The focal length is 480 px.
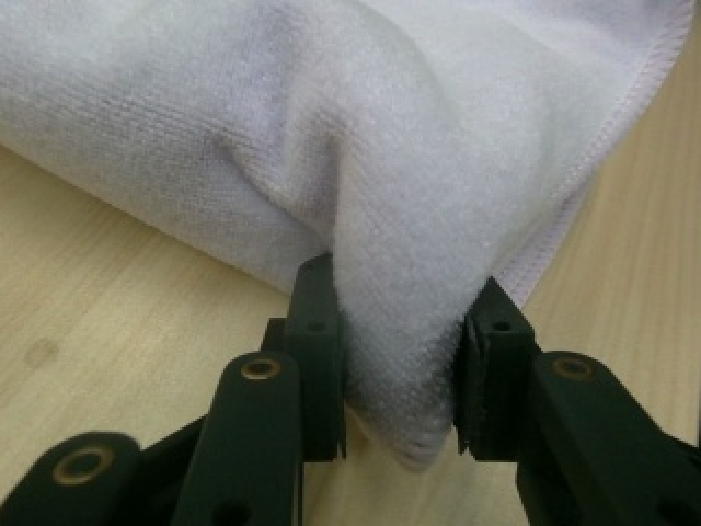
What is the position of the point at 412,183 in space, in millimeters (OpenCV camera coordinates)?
(11, -14, 82)

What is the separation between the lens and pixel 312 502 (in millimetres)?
100

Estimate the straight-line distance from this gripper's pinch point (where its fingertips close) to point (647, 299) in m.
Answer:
0.088

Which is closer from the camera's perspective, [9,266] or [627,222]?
[9,266]

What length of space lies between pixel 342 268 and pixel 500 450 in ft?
0.134

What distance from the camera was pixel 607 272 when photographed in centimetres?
14.6

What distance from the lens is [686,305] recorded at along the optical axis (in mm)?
148

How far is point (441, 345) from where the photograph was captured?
0.274ft

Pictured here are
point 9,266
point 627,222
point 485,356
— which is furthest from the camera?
point 627,222

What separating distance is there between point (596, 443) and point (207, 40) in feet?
0.295

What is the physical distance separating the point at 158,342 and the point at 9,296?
34 mm

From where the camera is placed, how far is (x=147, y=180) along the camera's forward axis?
9.2 centimetres

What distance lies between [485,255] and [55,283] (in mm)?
93

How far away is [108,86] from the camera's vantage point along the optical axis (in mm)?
86

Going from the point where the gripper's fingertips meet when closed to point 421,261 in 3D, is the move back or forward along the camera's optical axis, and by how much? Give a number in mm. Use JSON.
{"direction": "back", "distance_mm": 32}

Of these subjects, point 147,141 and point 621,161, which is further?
point 621,161

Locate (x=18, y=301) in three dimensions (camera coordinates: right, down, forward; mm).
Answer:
(-73, 8, 103)

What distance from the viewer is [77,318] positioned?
10.4cm

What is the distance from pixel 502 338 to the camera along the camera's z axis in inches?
2.95

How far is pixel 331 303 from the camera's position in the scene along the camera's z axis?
0.274 ft

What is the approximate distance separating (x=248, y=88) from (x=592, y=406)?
0.077 m

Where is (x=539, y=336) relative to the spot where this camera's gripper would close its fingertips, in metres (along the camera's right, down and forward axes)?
(0.043, 0.012, 0.013)

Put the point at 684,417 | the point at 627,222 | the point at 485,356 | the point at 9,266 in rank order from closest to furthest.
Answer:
the point at 485,356
the point at 9,266
the point at 684,417
the point at 627,222

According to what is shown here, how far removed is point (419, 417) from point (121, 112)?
0.254 ft

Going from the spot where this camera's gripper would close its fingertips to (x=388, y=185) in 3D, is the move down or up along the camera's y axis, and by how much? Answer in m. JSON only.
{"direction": "up", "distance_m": 0.021}

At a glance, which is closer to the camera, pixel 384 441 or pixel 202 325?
pixel 384 441

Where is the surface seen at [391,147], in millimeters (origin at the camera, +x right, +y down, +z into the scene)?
(7, -20, 82)
